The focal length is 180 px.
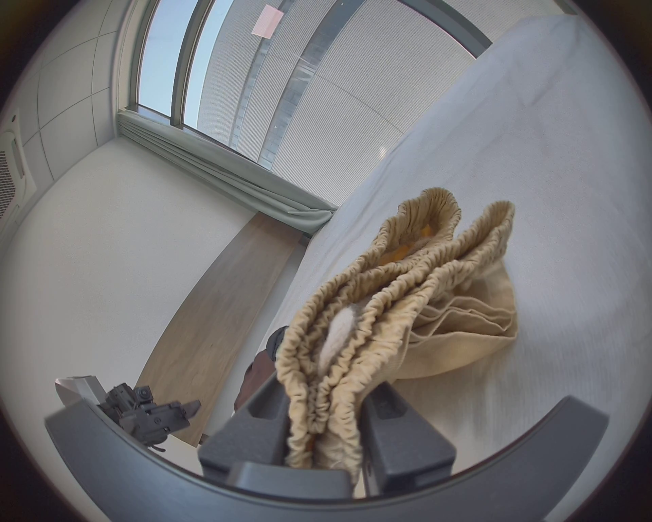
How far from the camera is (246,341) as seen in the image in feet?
2.751

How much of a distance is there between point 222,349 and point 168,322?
329mm

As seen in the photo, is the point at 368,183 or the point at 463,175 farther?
the point at 368,183

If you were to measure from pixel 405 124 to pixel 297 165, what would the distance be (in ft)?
2.370

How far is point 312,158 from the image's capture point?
3.427 feet

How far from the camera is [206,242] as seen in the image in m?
1.013

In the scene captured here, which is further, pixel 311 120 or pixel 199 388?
pixel 311 120

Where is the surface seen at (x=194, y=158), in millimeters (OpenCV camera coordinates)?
(-976, -771, 1009)

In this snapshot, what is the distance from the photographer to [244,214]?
1.248 meters

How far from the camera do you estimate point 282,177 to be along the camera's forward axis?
1.168 meters

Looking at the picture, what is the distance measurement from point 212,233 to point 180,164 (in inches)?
27.16

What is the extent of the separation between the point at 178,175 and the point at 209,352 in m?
1.368

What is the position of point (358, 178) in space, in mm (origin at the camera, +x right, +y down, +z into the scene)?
(216, -537, 1063)

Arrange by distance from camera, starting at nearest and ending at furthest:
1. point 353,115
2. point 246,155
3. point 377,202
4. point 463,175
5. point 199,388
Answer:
point 463,175
point 377,202
point 199,388
point 353,115
point 246,155

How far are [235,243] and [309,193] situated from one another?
59.2cm

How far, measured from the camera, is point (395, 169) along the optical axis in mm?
525

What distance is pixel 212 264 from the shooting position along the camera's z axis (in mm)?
942

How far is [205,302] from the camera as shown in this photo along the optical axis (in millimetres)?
824

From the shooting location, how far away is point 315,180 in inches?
44.87

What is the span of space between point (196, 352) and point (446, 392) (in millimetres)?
993

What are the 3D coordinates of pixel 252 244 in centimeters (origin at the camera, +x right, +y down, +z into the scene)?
(-48.8, -11.4, 112.8)

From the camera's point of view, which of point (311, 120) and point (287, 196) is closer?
point (311, 120)

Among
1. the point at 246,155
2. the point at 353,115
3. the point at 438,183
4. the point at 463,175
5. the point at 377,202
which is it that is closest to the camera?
the point at 463,175
